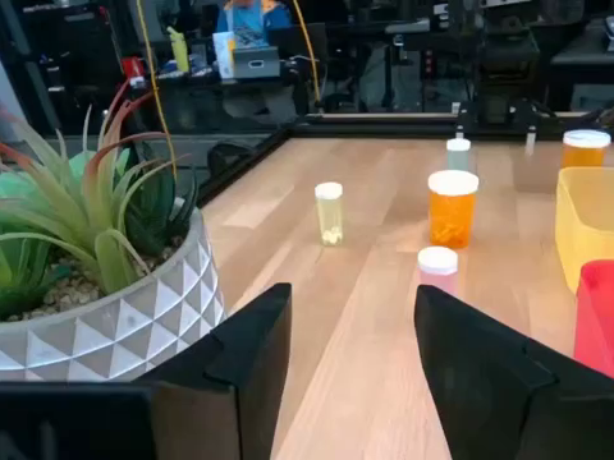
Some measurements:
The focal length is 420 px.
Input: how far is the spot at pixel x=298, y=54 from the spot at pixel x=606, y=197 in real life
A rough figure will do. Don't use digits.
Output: Two hundred ten centimetres.
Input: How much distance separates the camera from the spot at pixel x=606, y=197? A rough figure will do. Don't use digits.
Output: Thirty-eight centimetres.
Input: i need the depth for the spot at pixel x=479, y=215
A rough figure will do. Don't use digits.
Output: Forty-six centimetres.
